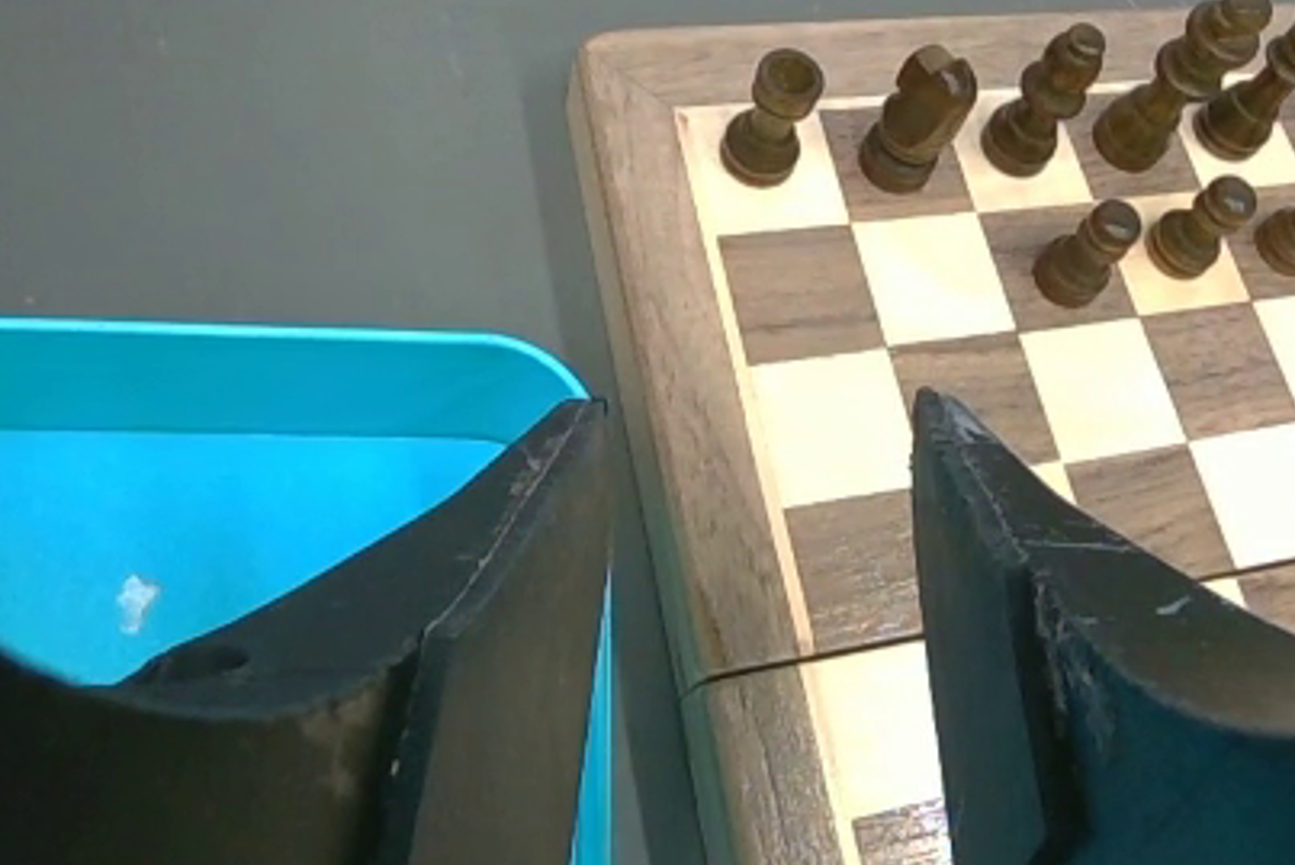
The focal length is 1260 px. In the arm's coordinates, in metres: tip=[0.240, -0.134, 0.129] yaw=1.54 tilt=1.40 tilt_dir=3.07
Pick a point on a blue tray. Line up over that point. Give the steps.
Blue tray: at (72, 490)
Spot straight below the gripper: (627, 647)
Gap right in the image ≈ -0.108 m
Gap up in the image ≈ 0.023 m
Image right, in the arm's axes = (cos(yaw), sin(yaw)) = (cos(1.54), sin(1.54)) = (0.031, 1.000)
Image up, in the arm's axes = (-sin(yaw), cos(yaw)) = (-1.000, 0.031)
Move = gap right · image right + gap up · image up = -0.108 · (0.031, 1.000) + 0.023 · (-1.000, 0.031) = (-0.026, -0.107) m
New position = tip + move = (0.240, -0.134) + (-0.026, -0.107) = (0.214, -0.241) m
Length of the move = √((-0.026)² + (-0.107)²) = 0.110 m
Already lined up (within 0.02 m)? 0.110 ≥ 0.02, so no
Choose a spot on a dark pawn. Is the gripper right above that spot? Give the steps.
Dark pawn: at (1023, 133)
Spot straight below the gripper: (627, 647)
Gap right in the image ≈ 0.079 m
Gap up in the image ≈ 0.109 m
Image right, in the arm's axes = (cos(yaw), sin(yaw)) = (cos(1.54), sin(1.54)) = (0.031, 1.000)
Image up, in the arm's axes = (-sin(yaw), cos(yaw)) = (-1.000, 0.031)
Move = gap right · image right + gap up · image up = 0.079 · (0.031, 1.000) + 0.109 · (-1.000, 0.031) = (-0.107, 0.082) m
New position = tip + move = (0.240, -0.134) + (-0.107, 0.082) = (0.133, -0.052) m
Length of the move = √((-0.107)² + 0.082²) = 0.135 m
Lined up (within 0.02 m)? 0.135 ≥ 0.02, so no
